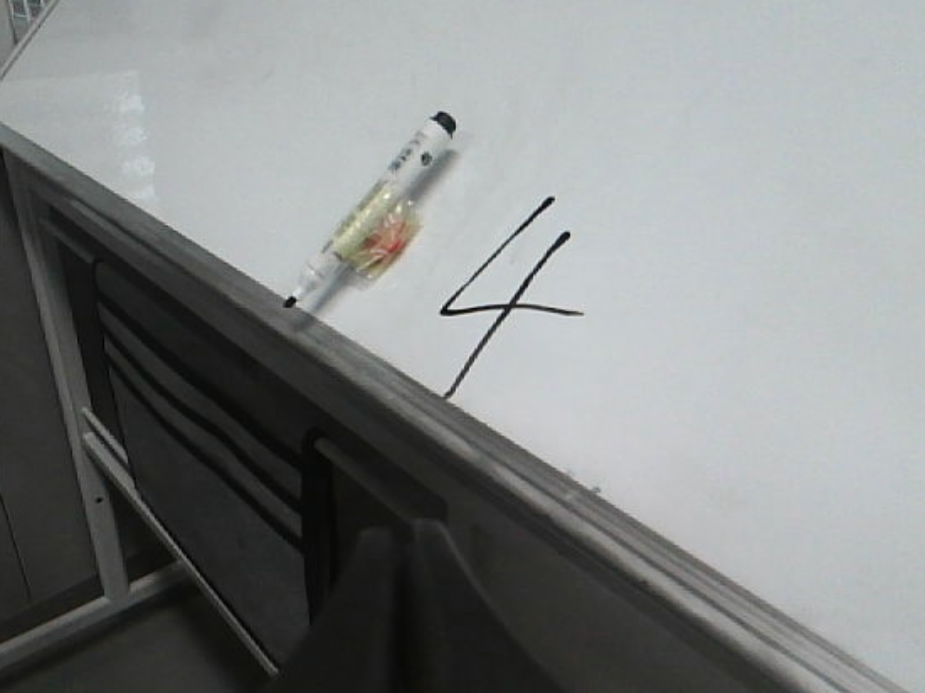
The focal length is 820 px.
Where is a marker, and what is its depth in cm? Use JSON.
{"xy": [433, 138], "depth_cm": 42.2}
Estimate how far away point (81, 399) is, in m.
1.137
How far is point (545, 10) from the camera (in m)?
0.448
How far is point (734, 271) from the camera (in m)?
0.324
